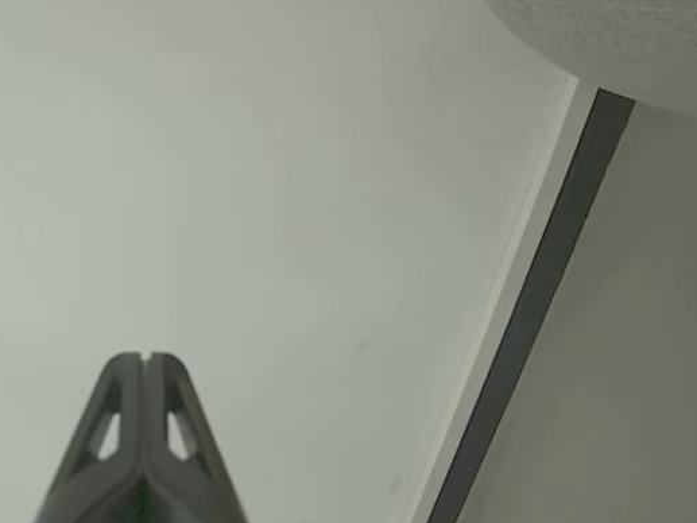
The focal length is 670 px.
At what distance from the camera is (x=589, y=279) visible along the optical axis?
773mm

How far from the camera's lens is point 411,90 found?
666mm

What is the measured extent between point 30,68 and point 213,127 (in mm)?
171

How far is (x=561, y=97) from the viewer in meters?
0.722

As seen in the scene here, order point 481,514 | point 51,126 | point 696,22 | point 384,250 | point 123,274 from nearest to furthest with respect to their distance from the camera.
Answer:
point 696,22
point 51,126
point 123,274
point 384,250
point 481,514

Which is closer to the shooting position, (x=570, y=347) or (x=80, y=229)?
(x=80, y=229)

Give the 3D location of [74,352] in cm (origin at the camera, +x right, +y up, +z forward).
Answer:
(-28.5, -9.4, 65.7)

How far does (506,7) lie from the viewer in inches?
14.91

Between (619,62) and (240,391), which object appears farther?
(240,391)

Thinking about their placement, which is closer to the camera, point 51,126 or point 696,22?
point 696,22

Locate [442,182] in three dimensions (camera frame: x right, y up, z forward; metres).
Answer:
(0.087, 0.076, 0.716)

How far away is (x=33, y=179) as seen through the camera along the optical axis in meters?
0.577

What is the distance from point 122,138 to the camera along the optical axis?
59.1cm

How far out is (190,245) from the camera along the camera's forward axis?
0.653m

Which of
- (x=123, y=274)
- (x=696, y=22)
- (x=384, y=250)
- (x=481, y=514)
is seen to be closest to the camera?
(x=696, y=22)

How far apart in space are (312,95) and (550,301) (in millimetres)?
366

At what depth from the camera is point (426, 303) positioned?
77.0 cm

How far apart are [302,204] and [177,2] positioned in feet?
0.722

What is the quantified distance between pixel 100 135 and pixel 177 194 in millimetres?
92

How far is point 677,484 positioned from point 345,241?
0.360m

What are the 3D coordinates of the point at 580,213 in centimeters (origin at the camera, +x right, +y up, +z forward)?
(22.9, 4.6, 77.8)

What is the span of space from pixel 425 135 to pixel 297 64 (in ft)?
0.478

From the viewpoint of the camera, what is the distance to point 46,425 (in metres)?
0.680
